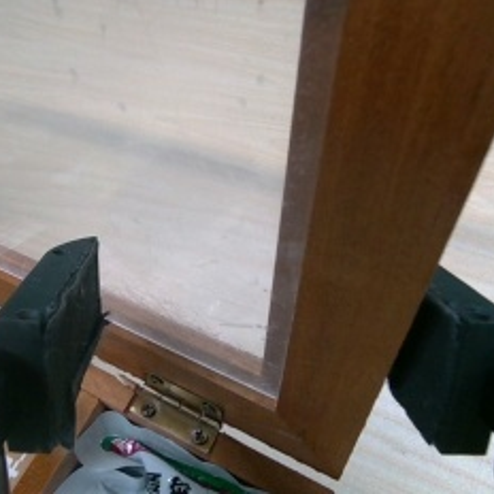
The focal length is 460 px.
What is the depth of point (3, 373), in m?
0.069
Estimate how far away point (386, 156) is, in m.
0.046
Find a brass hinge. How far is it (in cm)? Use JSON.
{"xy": [167, 409], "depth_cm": 12.3}
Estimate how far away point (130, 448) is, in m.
0.123
